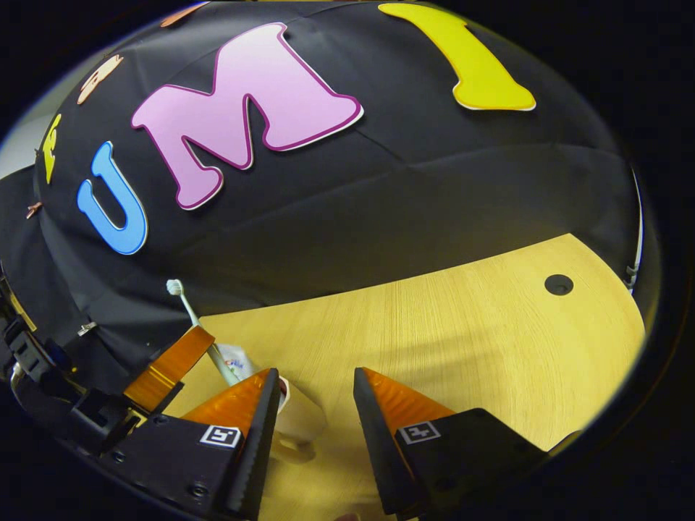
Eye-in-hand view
Find the distance between the cream cup seen at <302, 420> and the camera. Tell me briefly. Answer: Its depth is about 0.177m.
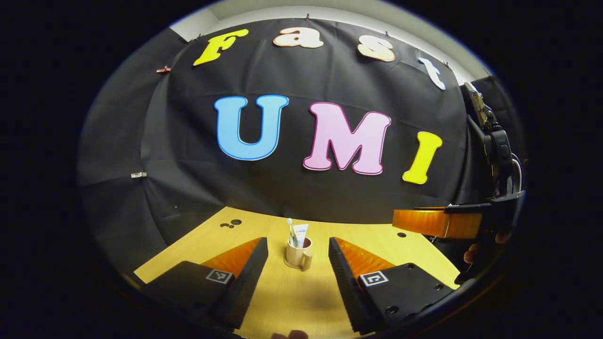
Find the distance between the thin round coaster seen at <289, 265> and the camera. Tell me briefly. Answer: Its depth is about 0.422m.
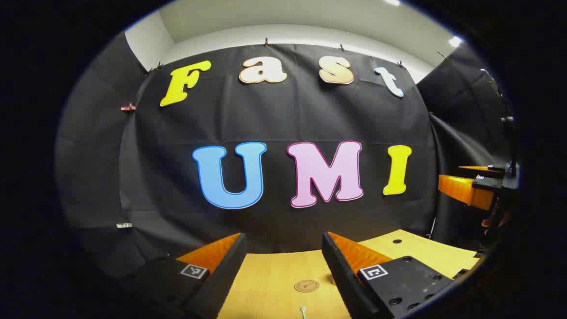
Find the distance between the point at <296, 240> and the camera. Tell me briefly. Answer: Its depth is about 0.695m.
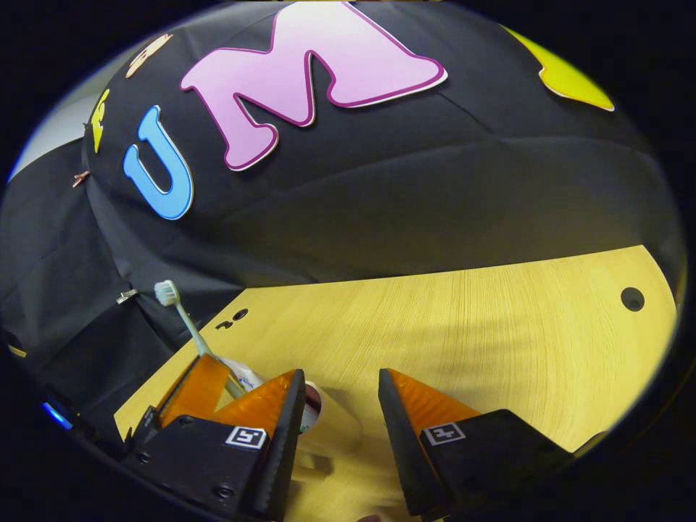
Find the distance between the point at <362, 224> and the camera. Tell me briefly. Answer: Its depth is about 0.362m.
